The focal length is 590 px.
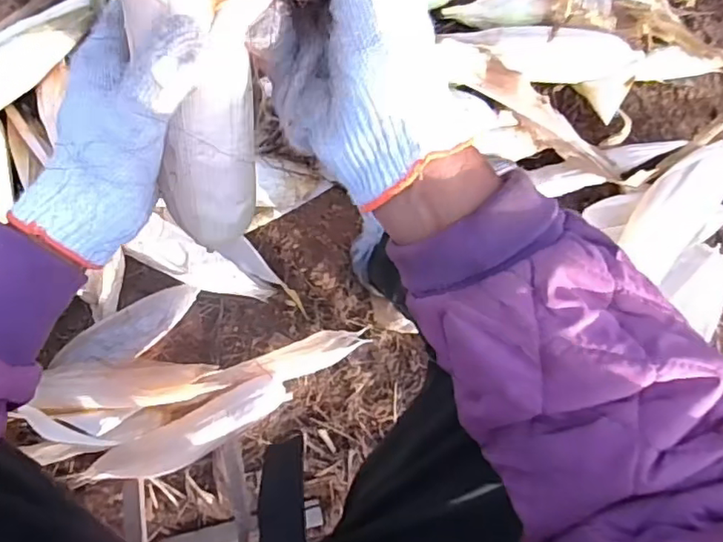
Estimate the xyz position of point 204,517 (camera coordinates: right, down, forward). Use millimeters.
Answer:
(-205, 313, 760)

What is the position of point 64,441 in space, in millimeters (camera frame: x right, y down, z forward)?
(-314, 179, 595)

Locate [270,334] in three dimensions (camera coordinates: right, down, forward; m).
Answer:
(-0.117, 0.078, 0.732)

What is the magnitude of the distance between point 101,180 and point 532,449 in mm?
223

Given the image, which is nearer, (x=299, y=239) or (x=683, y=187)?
(x=299, y=239)

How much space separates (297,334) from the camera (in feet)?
2.410

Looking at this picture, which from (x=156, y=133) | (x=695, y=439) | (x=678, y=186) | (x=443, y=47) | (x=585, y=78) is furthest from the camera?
(x=678, y=186)

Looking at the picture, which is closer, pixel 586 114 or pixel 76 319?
pixel 76 319

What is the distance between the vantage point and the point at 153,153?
0.794 ft

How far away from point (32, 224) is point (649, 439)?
10.69 inches

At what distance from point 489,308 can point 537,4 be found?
57.3 cm

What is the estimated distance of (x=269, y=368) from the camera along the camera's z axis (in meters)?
0.689

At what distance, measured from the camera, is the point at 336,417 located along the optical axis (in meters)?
0.796

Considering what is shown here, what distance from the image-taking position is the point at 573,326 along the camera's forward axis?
25.3 centimetres

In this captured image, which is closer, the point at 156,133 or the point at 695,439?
the point at 156,133

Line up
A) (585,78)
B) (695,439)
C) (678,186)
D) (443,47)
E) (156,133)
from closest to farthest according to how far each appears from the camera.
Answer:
(156,133)
(695,439)
(443,47)
(585,78)
(678,186)

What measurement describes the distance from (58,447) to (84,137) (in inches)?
18.84

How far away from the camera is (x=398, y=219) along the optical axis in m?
0.272

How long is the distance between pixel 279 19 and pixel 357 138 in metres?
0.059

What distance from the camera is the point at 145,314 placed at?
0.671 meters

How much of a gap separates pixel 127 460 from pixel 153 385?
3.39 inches

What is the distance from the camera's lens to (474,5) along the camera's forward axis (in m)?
0.695

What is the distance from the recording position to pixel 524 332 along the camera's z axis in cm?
25.5
